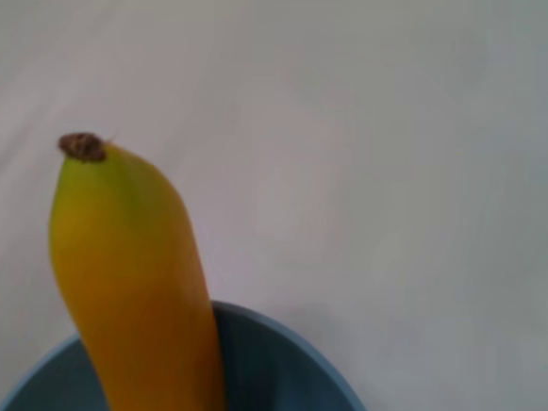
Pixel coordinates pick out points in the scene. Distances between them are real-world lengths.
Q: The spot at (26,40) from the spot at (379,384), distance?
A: Approximately 0.302 m
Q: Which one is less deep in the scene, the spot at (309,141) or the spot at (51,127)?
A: The spot at (309,141)
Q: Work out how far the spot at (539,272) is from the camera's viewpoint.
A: Approximately 0.233 m
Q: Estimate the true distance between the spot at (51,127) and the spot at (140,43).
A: Approximately 0.072 m
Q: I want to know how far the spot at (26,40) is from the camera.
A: Approximately 0.369 m
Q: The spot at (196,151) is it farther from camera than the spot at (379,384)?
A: Yes
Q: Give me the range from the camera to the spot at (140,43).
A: Approximately 0.345 m
